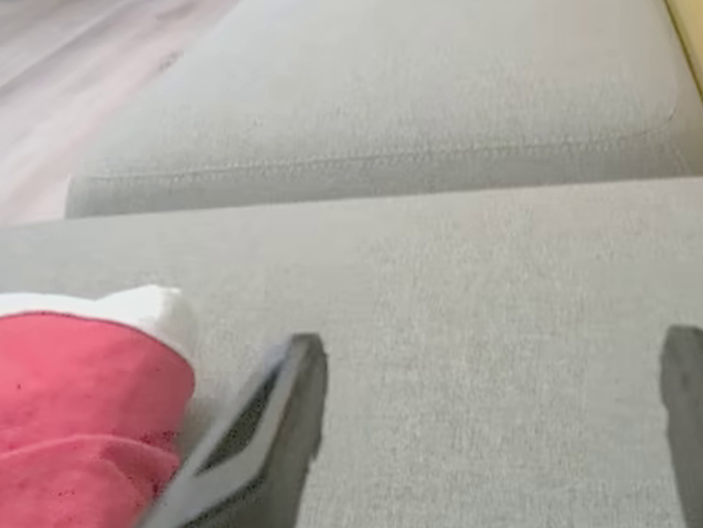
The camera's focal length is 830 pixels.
[request] I'd like the distance from the camera to pixel (402, 317). In centimetres, please. Roughly is fine. Answer in JSON.
[reply] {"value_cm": 37}
[request] which of pixel (75, 427) and pixel (661, 296) does the camera see from farther away
Answer in JSON.
[reply] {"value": "pixel (661, 296)"}
[request] Find the distance between pixel (260, 510) and the camera. In centimetres, please. Roughly is fine. Answer in JSON.
[reply] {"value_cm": 9}
[request] How far does the camera sit from pixel (359, 314)? In centimetres, please. Roughly is fine. Answer in JSON.
[reply] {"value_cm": 38}
[request] Is the camera more than 200 cm away from pixel (85, 16)? Answer in JSON.
[reply] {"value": true}
[request] What's the distance from my viewpoint to pixel (140, 454)? In centimetres, please. Roughly is fine. Answer in JSON.
[reply] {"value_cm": 29}
[request] what is distance between pixel (359, 314) and pixel (402, 317)
In centimetres, please. Roughly is fine. Answer in JSON.
[reply] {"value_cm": 2}
